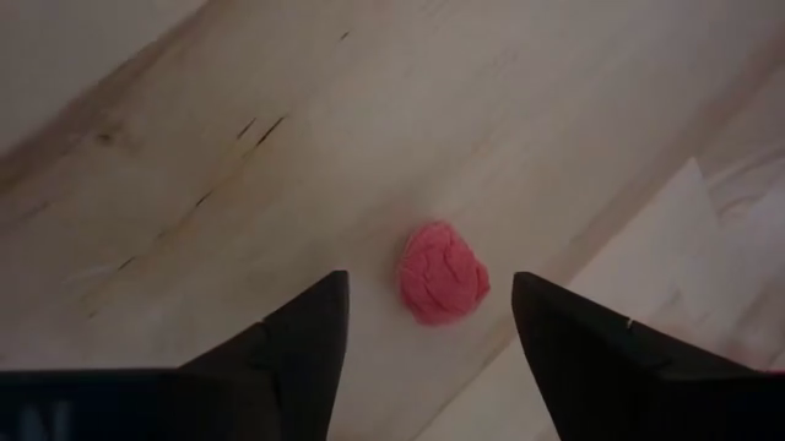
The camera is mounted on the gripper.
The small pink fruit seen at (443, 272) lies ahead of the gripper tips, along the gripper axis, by 1.4 cm.
